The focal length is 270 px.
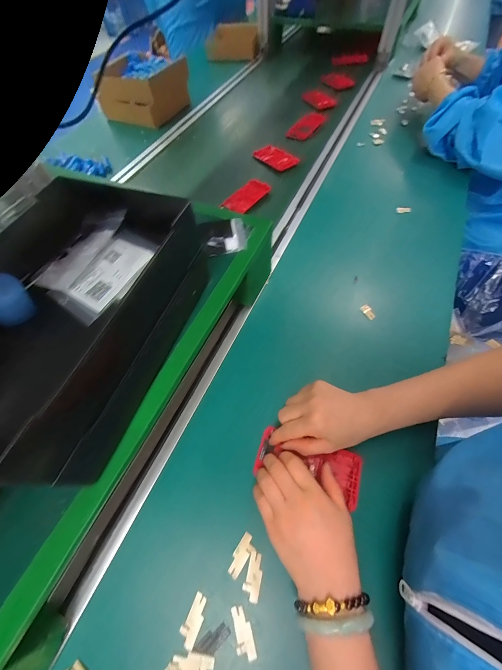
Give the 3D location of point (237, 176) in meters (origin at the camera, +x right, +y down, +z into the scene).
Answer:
(-0.049, -0.589, 1.002)

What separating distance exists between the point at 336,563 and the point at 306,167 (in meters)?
0.746

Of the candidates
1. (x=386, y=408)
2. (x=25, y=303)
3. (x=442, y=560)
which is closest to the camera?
(x=442, y=560)

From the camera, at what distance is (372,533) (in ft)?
1.009

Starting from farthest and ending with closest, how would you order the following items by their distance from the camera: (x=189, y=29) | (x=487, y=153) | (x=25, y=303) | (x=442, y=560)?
(x=189, y=29), (x=487, y=153), (x=25, y=303), (x=442, y=560)

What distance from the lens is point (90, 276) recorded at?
0.276 meters

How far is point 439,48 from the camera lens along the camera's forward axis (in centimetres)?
70.3

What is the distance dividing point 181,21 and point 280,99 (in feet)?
2.650

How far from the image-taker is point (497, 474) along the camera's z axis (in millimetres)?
218

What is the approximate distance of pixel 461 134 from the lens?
572 millimetres

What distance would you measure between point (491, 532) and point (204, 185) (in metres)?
1.103

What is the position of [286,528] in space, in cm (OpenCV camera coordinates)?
(3.4, 18.5, 25.8)

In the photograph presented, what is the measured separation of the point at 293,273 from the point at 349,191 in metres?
0.356

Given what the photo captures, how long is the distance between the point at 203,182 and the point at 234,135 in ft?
0.608

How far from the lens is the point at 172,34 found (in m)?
1.275

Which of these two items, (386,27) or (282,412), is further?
(386,27)

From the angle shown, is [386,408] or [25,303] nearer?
[25,303]

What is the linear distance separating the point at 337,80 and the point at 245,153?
0.353m

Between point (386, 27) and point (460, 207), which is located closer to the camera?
point (460, 207)

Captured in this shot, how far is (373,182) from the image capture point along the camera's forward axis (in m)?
0.765

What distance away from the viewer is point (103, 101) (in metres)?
0.764

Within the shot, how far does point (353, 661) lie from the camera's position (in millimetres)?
216

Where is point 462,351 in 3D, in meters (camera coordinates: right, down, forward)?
(0.491, 0.039, 0.627)
